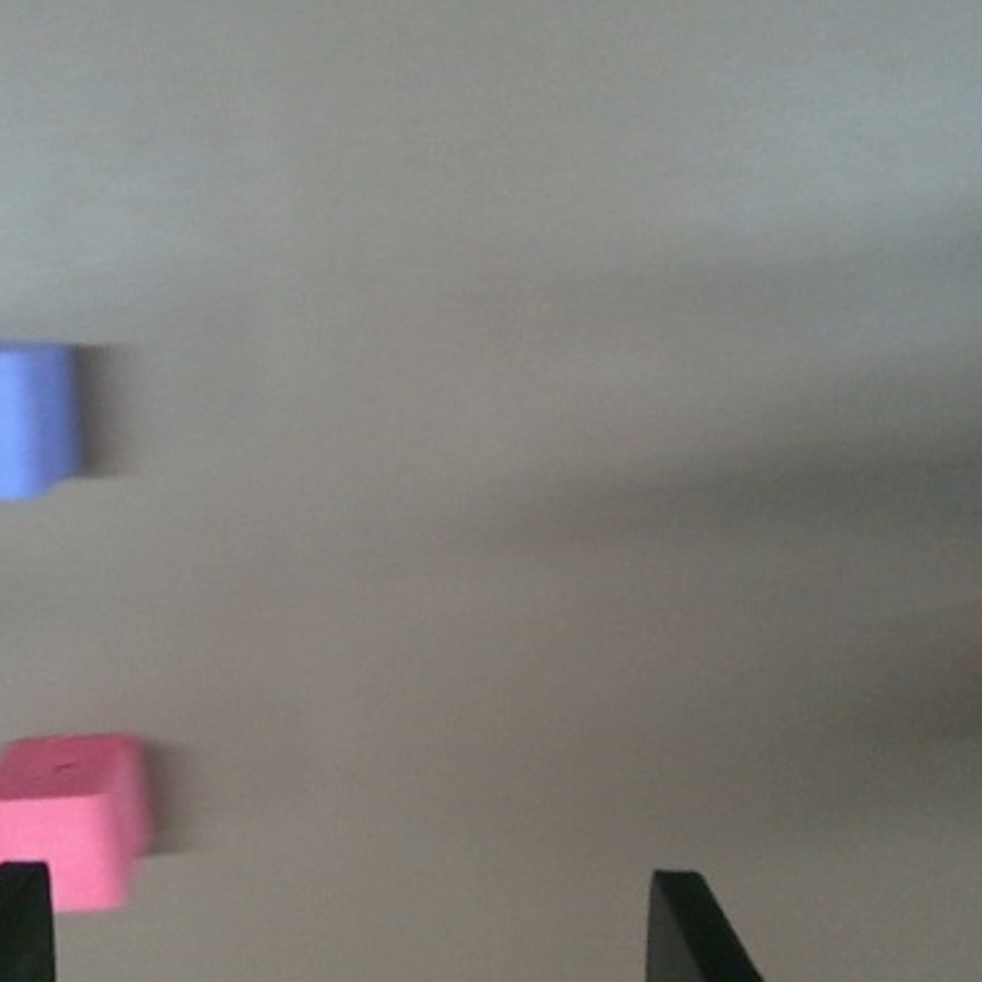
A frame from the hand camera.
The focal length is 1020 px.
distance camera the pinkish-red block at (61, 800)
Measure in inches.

approx. 17.6 inches

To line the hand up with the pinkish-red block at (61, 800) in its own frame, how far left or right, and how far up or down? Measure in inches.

5.8 inches to the left, 3.0 inches down

